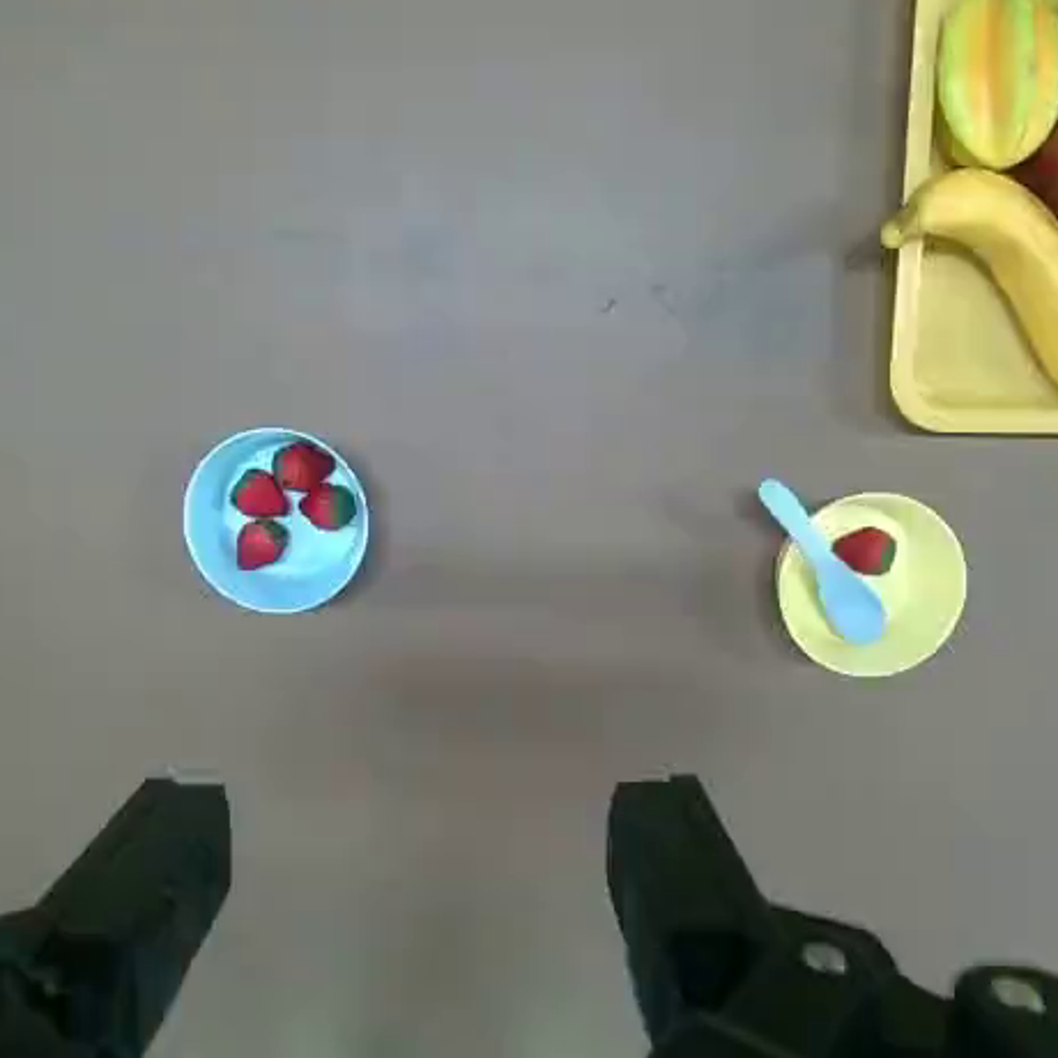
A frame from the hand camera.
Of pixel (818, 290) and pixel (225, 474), pixel (225, 474) is higher.
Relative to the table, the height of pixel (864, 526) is 3.3 centimeters.
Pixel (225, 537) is 2.2 centimeters above the table.
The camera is 60.2 centimeters above the table.
